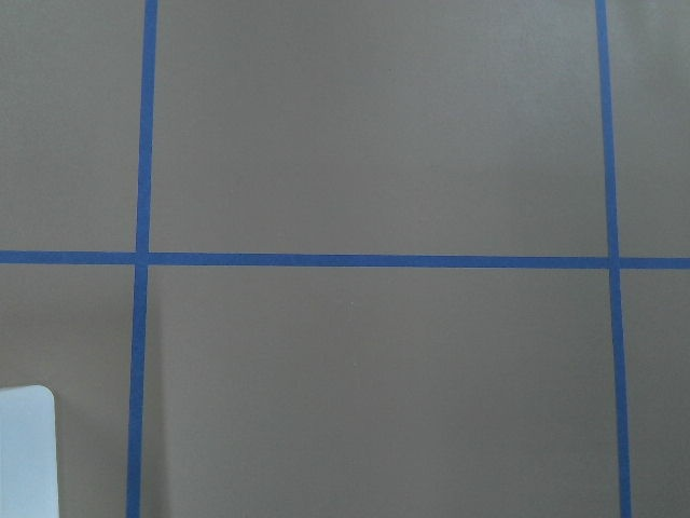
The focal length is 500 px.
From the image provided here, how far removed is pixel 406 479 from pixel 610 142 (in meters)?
0.34

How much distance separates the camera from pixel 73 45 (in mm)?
397

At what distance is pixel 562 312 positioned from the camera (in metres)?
0.42

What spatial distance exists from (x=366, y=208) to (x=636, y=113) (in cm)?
26.3

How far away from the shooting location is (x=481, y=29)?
1.442 ft

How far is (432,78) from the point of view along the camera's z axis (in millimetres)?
430

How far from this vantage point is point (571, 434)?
0.41 metres

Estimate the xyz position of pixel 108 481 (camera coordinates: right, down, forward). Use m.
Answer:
(-0.176, 0.163, 0.371)

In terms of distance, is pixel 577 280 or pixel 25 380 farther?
pixel 577 280

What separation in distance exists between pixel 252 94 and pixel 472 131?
0.19 m

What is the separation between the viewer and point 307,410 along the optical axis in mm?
393

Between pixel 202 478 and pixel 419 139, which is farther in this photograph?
pixel 419 139

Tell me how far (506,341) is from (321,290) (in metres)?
0.16

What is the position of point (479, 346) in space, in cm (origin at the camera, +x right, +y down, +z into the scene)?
(11.0, 7.0, 41.3)

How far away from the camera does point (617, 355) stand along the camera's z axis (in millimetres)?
426

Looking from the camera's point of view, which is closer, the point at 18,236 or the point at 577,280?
the point at 18,236

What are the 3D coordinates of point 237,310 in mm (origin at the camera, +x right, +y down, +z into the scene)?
(-85, 38, 394)

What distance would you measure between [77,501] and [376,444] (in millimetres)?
226

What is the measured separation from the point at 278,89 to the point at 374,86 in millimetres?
80

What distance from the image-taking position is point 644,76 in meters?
0.45

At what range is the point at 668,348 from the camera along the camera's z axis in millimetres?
432
